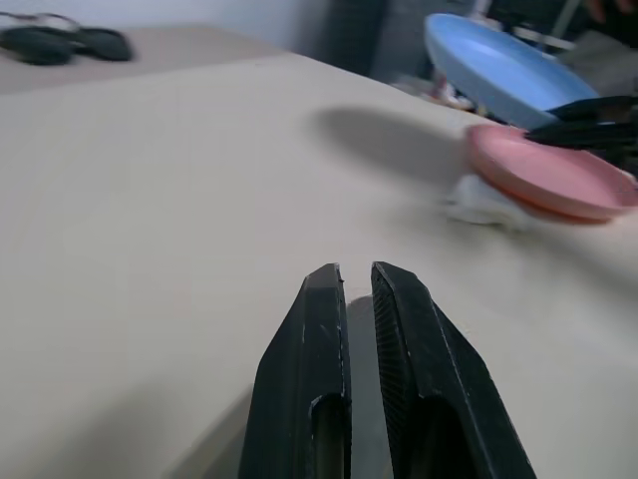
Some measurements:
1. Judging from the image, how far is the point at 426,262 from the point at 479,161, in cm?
17.5
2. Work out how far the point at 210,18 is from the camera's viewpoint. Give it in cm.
75.5
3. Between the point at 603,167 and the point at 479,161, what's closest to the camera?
point at 479,161
